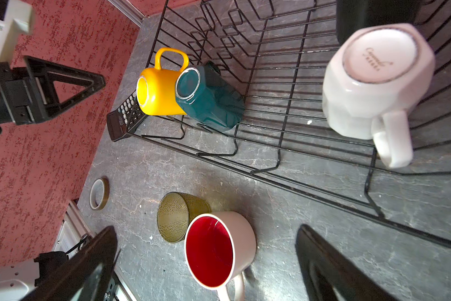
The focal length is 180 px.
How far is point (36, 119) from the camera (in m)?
0.212
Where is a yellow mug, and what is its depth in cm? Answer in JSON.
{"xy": [156, 82], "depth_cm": 31.4}
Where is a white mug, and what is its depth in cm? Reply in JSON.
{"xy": [379, 71], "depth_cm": 14.7}
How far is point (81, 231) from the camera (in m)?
0.608
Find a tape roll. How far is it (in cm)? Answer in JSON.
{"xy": [100, 186], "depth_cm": 60.1}
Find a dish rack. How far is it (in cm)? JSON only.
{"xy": [267, 38], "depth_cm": 37.4}
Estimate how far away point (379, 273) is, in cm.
21.2
